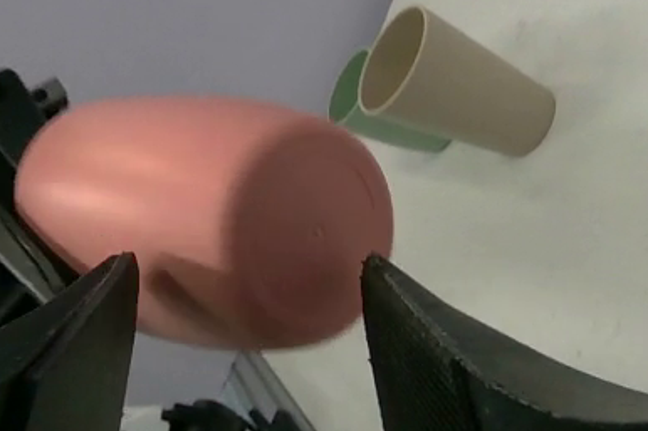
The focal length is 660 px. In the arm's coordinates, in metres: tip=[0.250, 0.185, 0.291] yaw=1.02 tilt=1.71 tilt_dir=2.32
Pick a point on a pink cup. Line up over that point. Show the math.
Pink cup: at (249, 207)
Spot straight below the gripper: (247, 245)
Offset right in the image: about 0.013 m
Offset up in the image: about -0.005 m (measured parallel to the ground, though from here the point appears above the landing spot)
Image right, in the arm's axes = (cos(yaw), sin(yaw)) = (cos(1.02), sin(1.02)) = (0.523, 0.852)
Image up, in the arm's axes = (-sin(yaw), cos(yaw)) = (-0.852, 0.523)
Move = offset right * image right + offset up * image up = 0.013 * (0.523, 0.852) + (-0.005) * (-0.852, 0.523) = (0.011, 0.008) m
Target = tip + move = (0.250, 0.185) + (0.011, 0.008) = (0.261, 0.193) m
Length of the move = sqrt(0.011^2 + 0.008^2) = 0.014 m
Lined up to begin with (within 0.02 m)? 0.014 < 0.02, so yes
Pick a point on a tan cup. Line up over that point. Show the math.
Tan cup: at (428, 79)
Spot straight below the gripper: (247, 245)
Offset right in the image: about -0.033 m (measured parallel to the ground, though from here the point appears right of the landing spot)
Offset up in the image: about 0.293 m
Image right, in the arm's axes = (cos(yaw), sin(yaw)) = (cos(1.02), sin(1.02)) = (0.523, 0.852)
Image up, in the arm's axes = (-sin(yaw), cos(yaw)) = (-0.852, 0.523)
Move = offset right * image right + offset up * image up = -0.033 * (0.523, 0.852) + 0.293 * (-0.852, 0.523) = (-0.267, 0.125) m
Target = tip + move = (0.250, 0.185) + (-0.267, 0.125) = (-0.017, 0.310) m
Length of the move = sqrt((-0.267)^2 + 0.125^2) = 0.295 m
Lined up to begin with (within 0.02 m)? 0.295 >= 0.02, so no
